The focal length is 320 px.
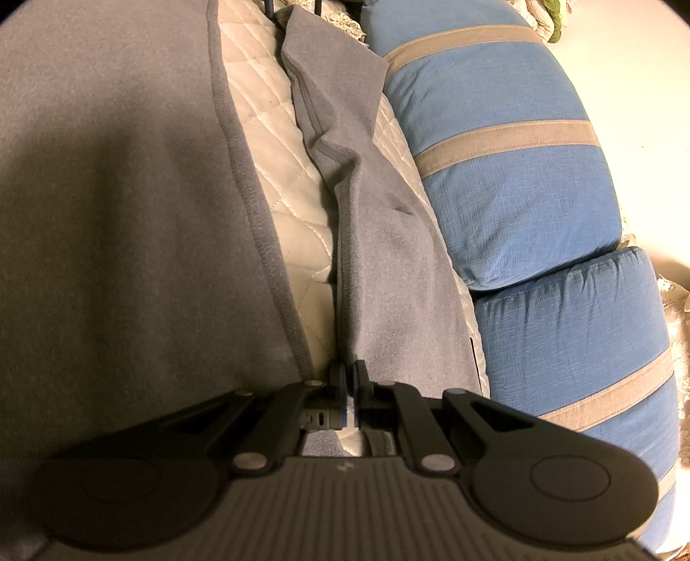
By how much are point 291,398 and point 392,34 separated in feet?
1.895

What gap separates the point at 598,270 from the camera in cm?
33.3

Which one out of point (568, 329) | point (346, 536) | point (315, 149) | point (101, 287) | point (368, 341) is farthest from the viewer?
point (568, 329)

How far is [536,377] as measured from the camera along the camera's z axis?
340 mm

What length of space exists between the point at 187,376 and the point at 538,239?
1.382 feet

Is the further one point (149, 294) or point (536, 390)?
point (536, 390)

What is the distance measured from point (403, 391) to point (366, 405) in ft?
0.042

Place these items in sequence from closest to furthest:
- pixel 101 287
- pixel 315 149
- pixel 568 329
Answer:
pixel 101 287 → pixel 315 149 → pixel 568 329

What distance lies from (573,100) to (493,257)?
0.320m

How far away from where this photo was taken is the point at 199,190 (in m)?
0.111

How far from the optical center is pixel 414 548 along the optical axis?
0.116 feet

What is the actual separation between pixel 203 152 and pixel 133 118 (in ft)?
0.117

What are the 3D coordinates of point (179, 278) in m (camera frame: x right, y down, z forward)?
(-0.053, -0.005, 0.095)

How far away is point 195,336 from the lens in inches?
3.73

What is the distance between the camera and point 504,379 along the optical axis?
1.179 feet

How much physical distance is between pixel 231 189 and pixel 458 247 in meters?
0.335

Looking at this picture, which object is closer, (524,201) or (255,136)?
(255,136)

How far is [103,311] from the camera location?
71 mm

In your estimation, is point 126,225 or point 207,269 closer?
point 126,225

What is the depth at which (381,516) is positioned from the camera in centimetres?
4.3

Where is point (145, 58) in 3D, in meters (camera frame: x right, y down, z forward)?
(-0.088, -0.104, 0.094)

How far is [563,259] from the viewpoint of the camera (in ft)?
1.194

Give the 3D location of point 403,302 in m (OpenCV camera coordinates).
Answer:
(0.034, 0.006, 0.176)
